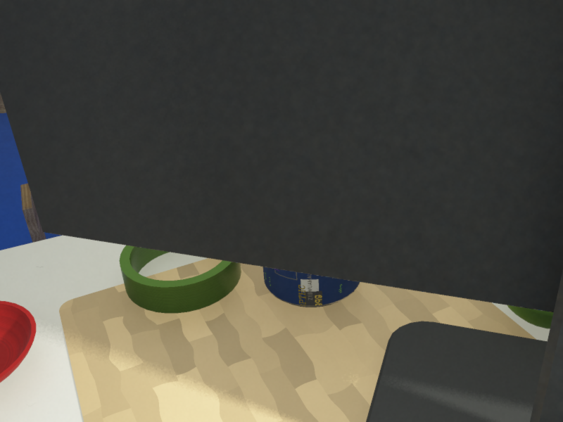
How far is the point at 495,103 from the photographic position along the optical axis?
235 mm

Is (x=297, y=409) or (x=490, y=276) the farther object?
(x=297, y=409)

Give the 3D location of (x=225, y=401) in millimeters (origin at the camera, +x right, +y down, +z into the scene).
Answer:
(-34, 116, 372)

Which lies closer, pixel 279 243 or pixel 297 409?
pixel 279 243

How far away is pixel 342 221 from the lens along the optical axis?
0.938ft

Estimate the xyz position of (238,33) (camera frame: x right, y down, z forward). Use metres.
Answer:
(-0.018, -0.074, 0.256)

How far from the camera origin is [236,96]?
27.1cm

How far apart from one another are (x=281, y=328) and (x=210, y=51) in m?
0.22

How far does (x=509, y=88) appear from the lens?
0.23 metres

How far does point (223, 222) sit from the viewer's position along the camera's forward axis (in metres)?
0.31

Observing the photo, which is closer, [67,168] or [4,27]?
[4,27]

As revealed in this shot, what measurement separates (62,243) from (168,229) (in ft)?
0.83

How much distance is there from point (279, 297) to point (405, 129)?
222 mm

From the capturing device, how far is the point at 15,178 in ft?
8.95

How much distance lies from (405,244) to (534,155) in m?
0.07

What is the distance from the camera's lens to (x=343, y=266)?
0.981 feet

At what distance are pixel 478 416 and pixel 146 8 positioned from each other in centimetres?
27.2

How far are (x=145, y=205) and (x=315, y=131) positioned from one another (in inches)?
4.20

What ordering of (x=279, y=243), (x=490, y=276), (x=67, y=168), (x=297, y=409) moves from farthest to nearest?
(x=297, y=409) > (x=67, y=168) > (x=279, y=243) > (x=490, y=276)

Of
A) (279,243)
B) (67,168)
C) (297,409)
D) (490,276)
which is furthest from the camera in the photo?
(297,409)

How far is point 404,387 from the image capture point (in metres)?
0.36

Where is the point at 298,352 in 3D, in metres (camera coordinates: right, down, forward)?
(0.011, 0.093, 0.405)

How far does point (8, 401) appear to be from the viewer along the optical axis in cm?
38.4
